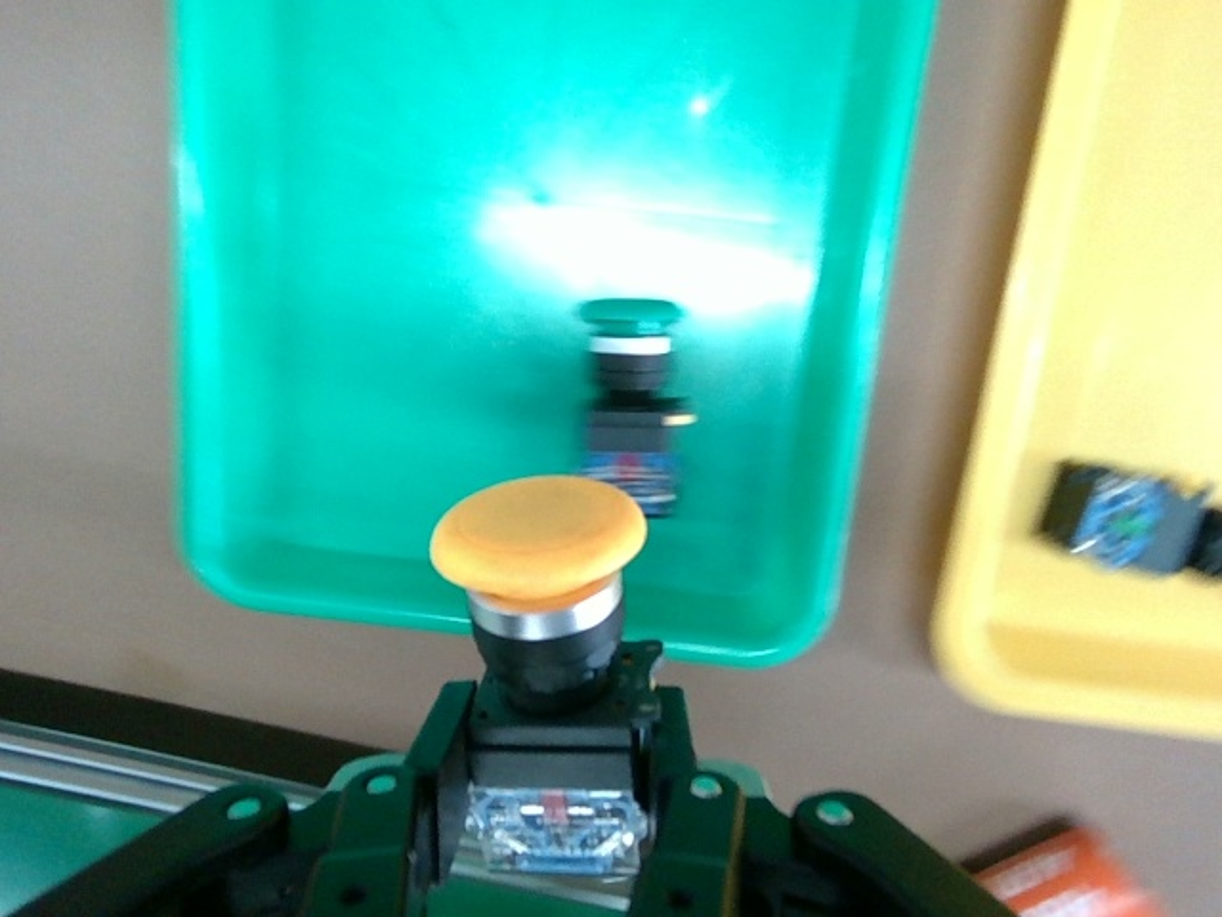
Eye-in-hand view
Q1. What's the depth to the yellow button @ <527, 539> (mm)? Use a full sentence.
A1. From where the picture was taken, the yellow button @ <527, 539> is about 133 millimeters away.

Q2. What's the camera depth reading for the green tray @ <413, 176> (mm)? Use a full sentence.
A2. Measured from the camera, the green tray @ <413, 176> is 276 millimeters away.

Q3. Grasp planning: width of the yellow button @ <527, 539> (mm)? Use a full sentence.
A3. The yellow button @ <527, 539> is approximately 39 millimeters in width.

